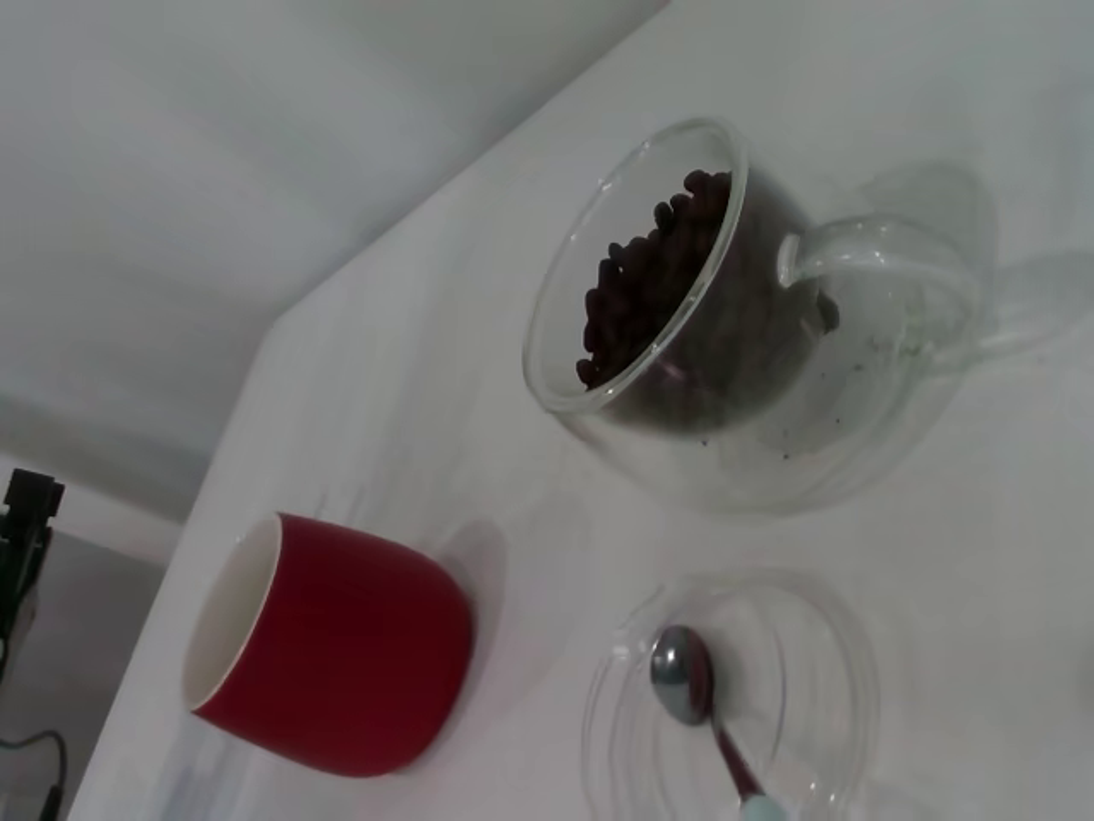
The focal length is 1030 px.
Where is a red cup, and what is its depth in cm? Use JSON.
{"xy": [329, 654], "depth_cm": 36.5}
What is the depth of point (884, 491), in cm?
26.4
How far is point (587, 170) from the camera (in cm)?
51.5
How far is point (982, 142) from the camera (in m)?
0.292
